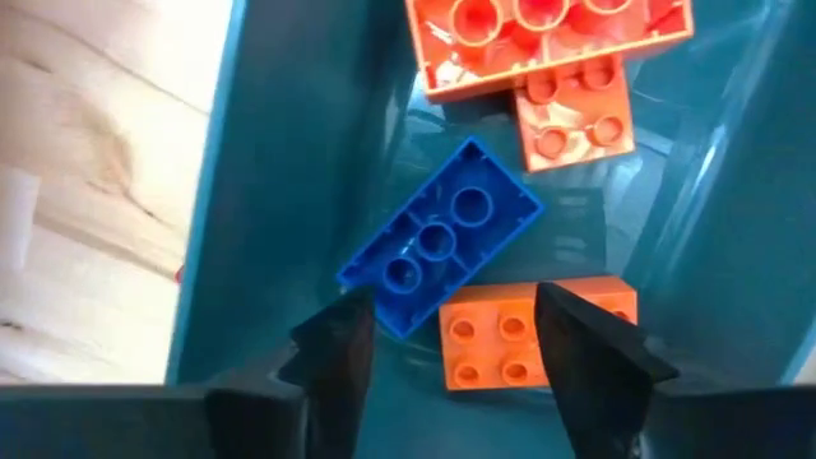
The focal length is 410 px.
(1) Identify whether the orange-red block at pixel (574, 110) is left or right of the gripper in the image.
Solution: right
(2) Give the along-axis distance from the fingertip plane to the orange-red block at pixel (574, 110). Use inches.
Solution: 1.2 in
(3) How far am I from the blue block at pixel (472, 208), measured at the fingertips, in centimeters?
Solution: 3.5 cm
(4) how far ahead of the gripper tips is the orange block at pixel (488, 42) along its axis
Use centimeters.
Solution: 1.6 cm
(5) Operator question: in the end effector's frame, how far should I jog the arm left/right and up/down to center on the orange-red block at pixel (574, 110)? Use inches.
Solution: right: 1.5 in, then up: 1.9 in
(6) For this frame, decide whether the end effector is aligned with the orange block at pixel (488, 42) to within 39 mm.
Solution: no
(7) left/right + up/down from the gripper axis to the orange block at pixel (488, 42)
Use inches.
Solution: right: 0.3 in, then up: 2.5 in
